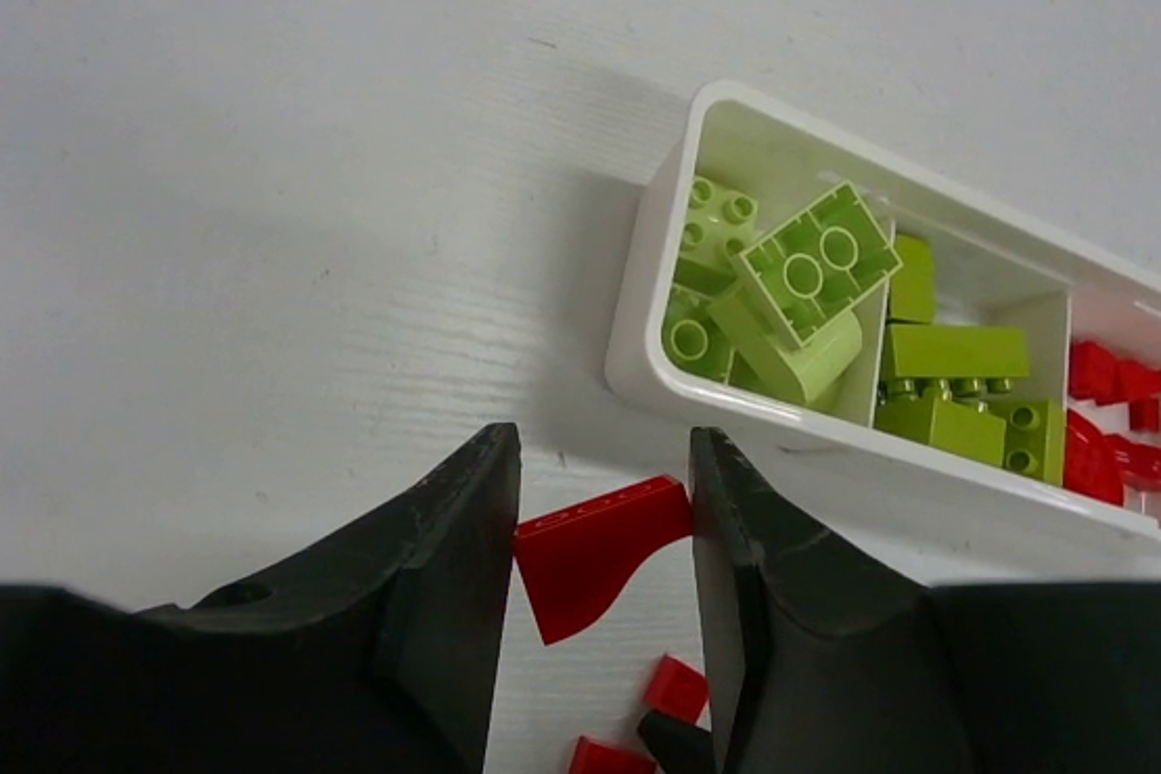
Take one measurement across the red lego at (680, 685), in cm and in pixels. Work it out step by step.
Actual size ≈ 1.5 cm
Edges: (667, 713), (690, 668)
Size in the image = √((690 - 667)² + (713 - 668)²) = 51 px
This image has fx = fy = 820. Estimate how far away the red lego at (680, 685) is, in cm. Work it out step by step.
Distance from the camera = focal length · actual size / size in the image = 820 · 1.5 / 51 = 24.1 cm
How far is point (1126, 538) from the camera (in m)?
0.303
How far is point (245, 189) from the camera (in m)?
0.243
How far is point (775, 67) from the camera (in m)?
0.332
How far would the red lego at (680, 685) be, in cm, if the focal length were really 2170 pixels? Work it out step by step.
Distance from the camera = focal length · actual size / size in the image = 2170 · 1.5 / 51 = 63.8 cm
